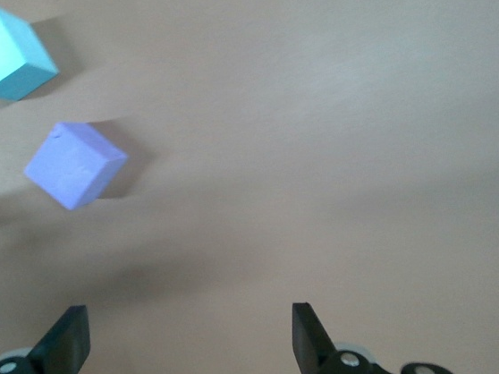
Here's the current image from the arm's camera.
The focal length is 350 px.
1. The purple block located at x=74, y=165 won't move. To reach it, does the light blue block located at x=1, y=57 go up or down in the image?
Down.
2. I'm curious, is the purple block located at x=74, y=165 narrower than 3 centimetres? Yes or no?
No.
